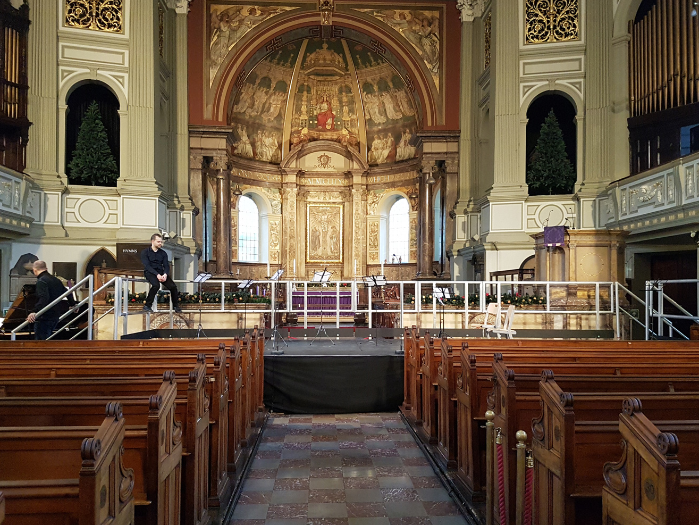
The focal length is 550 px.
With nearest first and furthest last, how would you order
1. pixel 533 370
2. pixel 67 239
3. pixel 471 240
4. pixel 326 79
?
pixel 533 370, pixel 67 239, pixel 471 240, pixel 326 79

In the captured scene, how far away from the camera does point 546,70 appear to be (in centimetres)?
1418

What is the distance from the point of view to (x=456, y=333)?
9998 mm

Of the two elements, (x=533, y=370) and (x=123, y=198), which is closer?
(x=533, y=370)

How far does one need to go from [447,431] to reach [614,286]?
6.56 meters

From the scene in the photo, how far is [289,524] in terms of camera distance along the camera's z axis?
3.85 meters

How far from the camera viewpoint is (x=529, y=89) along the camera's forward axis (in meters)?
14.3

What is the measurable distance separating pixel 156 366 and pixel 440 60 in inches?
625

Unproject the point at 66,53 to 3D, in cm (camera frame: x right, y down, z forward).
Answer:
(-653, -480, 1292)

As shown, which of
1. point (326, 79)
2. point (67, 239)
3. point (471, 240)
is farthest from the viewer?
point (326, 79)

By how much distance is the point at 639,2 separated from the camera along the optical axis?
1314cm

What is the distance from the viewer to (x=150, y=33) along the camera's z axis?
13.5 meters

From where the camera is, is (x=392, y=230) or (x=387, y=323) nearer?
(x=387, y=323)

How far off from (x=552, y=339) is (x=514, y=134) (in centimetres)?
656

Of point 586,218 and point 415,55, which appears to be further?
point 415,55

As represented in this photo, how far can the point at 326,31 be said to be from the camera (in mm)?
18218

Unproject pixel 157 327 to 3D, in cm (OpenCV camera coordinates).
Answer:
(-354, 120, 1020)

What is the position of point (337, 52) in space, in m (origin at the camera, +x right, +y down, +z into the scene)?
(-0.42, -7.62, 20.34)

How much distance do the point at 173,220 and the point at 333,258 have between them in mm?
7379

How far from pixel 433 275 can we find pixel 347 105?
785 cm

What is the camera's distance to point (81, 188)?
1270 centimetres

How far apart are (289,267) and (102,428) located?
1928 centimetres

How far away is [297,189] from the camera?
21598 millimetres
